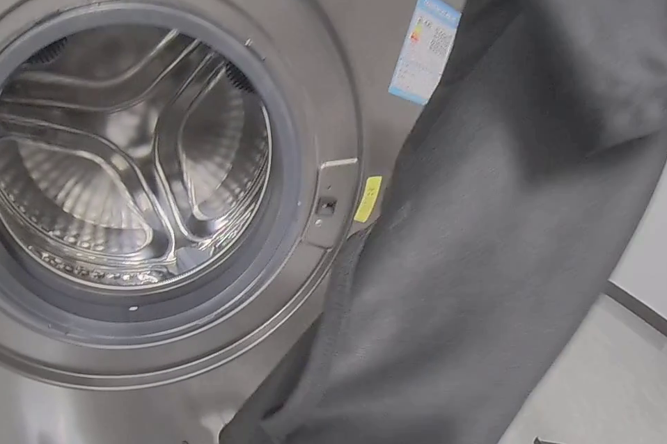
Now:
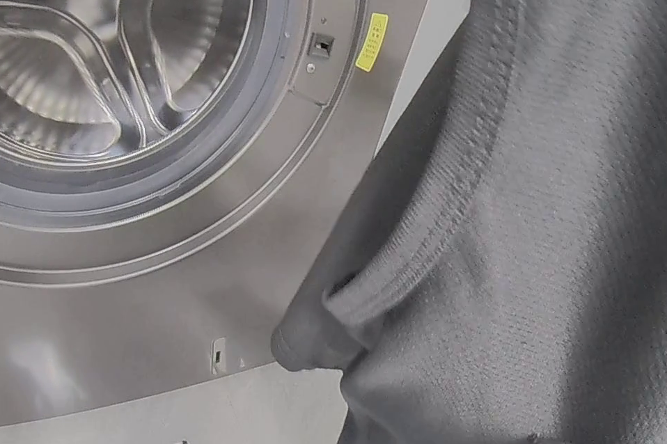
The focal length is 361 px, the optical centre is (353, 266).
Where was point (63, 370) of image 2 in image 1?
out of view
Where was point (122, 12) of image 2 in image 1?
[156, 135]
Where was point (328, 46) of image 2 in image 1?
[332, 205]
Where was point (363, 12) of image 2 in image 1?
[360, 175]
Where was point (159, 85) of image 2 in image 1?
[186, 198]
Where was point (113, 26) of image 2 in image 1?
[147, 146]
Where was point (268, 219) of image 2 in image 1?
[282, 336]
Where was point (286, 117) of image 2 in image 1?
[297, 260]
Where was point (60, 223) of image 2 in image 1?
[115, 344]
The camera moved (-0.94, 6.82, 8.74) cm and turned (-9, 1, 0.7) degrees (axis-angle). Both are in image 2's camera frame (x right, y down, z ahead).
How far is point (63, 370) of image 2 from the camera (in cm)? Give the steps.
Match in image 1: out of view, so can't triangulate
Depth ≈ 32.7 cm
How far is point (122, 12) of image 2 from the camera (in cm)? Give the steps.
Match in image 1: (156, 135)
Lens distortion: too large to triangulate
Depth ≈ 37.5 cm
